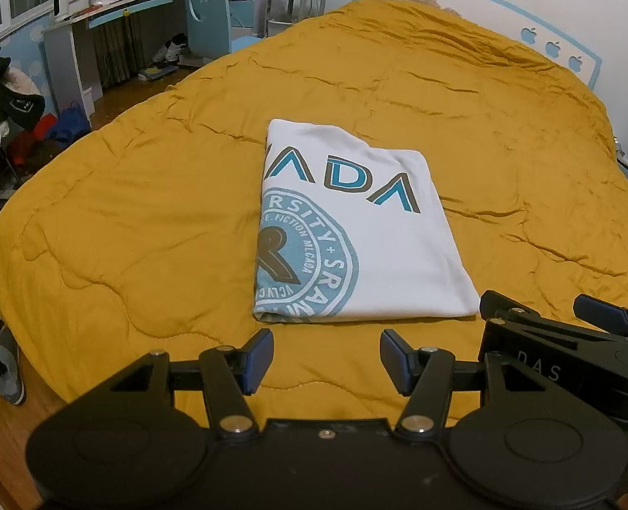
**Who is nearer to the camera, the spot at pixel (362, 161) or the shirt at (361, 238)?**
shirt at (361, 238)

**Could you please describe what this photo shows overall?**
A folded white garment with blue and brown lettering lies on a bed covered by a mustard-yellow quilt. Black gripper jaws with dark blue tips reach in from the bottom, and another similar black device is visible at the right. Behind the bed are pale blue and white furniture and some items on a wooden floor.

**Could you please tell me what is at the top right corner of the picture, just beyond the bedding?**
It is a white headboard with light blue trim and blue apple shapes on it.

